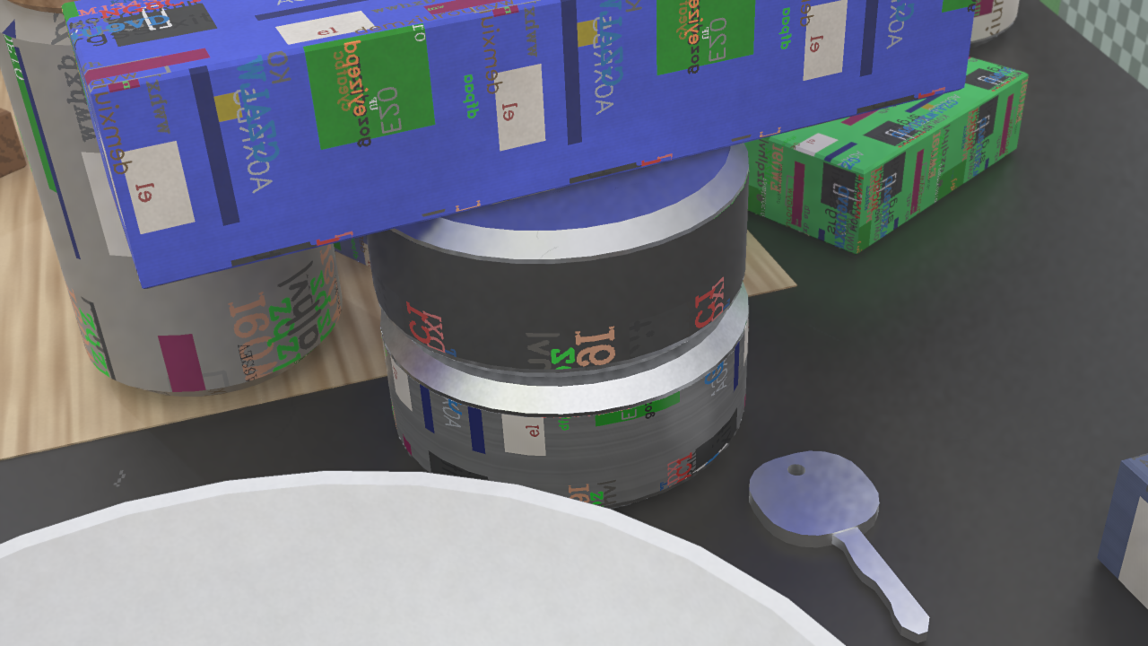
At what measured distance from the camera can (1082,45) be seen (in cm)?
49.5

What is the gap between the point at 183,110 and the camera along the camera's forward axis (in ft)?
0.74

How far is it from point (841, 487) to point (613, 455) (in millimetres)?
52

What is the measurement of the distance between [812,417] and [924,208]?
0.355ft

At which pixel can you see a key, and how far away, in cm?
(831, 516), 28.1 cm

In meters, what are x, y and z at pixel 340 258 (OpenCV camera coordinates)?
(-0.069, -0.019, 0.386)

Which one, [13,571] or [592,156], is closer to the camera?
[13,571]

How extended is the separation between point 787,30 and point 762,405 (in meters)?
0.10

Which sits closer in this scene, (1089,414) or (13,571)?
(13,571)

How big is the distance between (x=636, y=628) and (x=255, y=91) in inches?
4.49

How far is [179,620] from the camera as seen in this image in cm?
20.0

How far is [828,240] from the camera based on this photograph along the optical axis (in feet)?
1.25

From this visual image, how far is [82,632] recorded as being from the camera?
19.5 cm

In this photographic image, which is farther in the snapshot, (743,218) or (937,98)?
(937,98)

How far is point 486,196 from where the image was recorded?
26.0 centimetres

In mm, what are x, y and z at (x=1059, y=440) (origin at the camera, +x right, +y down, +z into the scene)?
(113, 27, 304)

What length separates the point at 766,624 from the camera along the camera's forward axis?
0.566 ft

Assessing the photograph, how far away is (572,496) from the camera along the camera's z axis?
11.08 inches
